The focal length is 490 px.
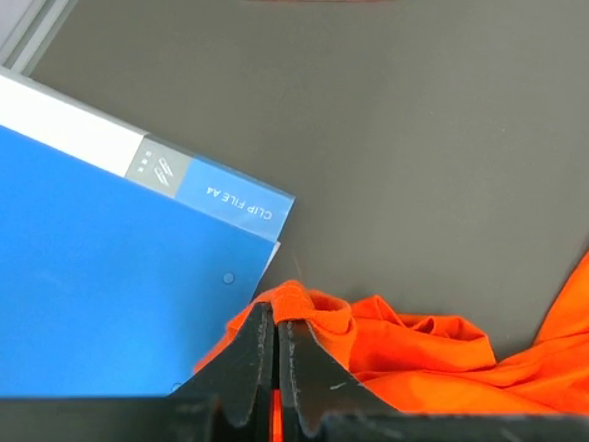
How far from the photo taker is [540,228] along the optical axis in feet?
1.368

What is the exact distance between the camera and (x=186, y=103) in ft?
1.351

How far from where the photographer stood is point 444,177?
1.378 feet

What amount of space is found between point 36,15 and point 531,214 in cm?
47.3

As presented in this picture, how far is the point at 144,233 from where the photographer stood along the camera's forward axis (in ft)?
1.189

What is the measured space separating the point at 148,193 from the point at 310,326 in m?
0.271

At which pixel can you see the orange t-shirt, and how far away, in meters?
(430, 364), 0.335 meters

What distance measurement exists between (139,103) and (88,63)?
0.189 ft

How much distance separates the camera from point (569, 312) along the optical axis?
39.1 centimetres

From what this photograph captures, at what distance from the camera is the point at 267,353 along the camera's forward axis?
0.327 ft

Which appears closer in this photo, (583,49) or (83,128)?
(83,128)

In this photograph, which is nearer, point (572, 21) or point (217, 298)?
point (217, 298)

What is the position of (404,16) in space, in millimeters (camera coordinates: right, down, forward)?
(100, -186, 461)

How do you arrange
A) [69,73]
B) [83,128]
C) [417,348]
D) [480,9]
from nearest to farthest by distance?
1. [417,348]
2. [83,128]
3. [69,73]
4. [480,9]

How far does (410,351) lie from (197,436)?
32.2cm

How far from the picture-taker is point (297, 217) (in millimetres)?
395

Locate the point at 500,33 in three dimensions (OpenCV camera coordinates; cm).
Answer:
(19.0, -17.3, 46.9)

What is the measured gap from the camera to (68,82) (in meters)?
0.405
